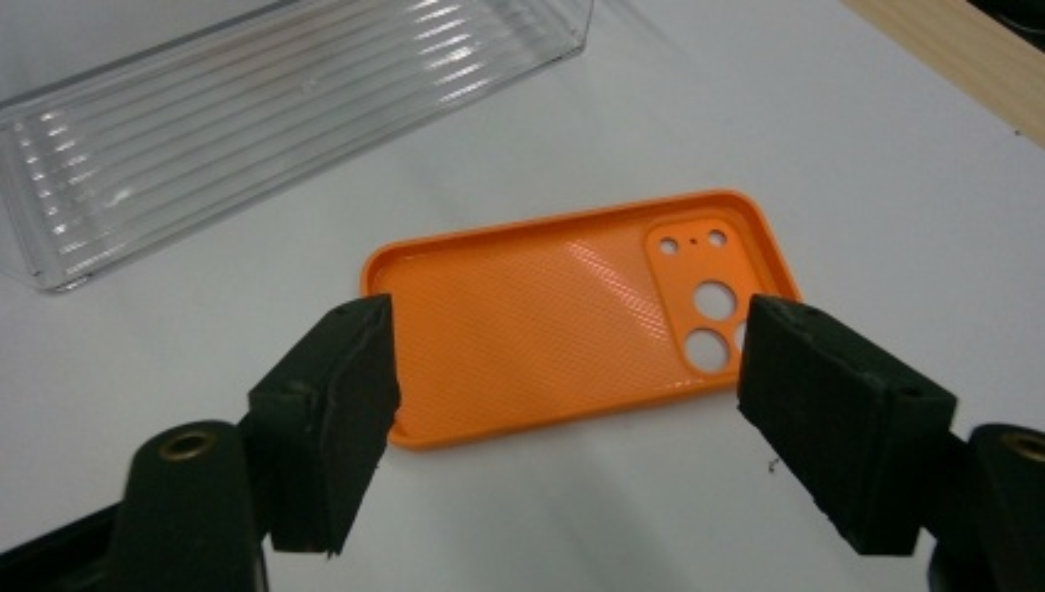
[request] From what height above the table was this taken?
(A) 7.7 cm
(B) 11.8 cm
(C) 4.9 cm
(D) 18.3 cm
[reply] (D) 18.3 cm
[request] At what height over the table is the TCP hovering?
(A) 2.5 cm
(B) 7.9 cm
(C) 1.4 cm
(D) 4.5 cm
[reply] (B) 7.9 cm
